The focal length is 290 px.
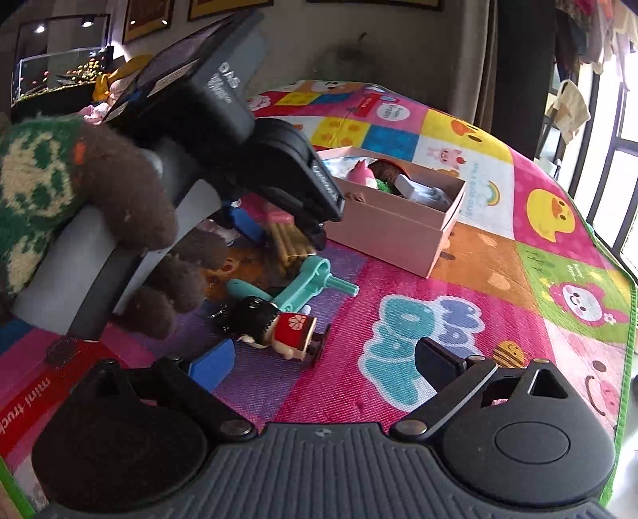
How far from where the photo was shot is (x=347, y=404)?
15.7cm

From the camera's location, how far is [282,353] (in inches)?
6.69

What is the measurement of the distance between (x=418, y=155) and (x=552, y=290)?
13.00 inches

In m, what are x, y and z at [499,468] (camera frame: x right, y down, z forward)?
(0.031, 0.035, 0.037)

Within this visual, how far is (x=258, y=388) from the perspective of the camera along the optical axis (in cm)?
16.0

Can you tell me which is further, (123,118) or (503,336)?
(503,336)

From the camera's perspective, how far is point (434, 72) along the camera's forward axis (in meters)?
1.071

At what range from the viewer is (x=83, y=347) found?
0.152m

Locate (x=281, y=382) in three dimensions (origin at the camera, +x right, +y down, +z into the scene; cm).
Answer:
(-2.4, 6.5, 16.6)

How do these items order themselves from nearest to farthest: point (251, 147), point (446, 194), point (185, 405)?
1. point (185, 405)
2. point (251, 147)
3. point (446, 194)

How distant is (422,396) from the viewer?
0.544ft

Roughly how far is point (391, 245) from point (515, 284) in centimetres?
16.2

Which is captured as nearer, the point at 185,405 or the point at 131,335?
the point at 185,405

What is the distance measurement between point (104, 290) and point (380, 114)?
2.015 ft

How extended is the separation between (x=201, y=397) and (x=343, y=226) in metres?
0.248

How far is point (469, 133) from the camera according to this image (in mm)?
523

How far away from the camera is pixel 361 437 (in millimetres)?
52

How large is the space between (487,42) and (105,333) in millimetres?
1093

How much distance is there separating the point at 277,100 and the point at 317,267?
0.685 meters

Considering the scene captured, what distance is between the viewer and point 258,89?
1.228 meters

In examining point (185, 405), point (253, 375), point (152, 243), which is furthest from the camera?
point (253, 375)

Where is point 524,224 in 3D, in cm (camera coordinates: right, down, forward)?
(34.7, -7.9, 42.1)

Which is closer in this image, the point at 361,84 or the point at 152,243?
the point at 152,243
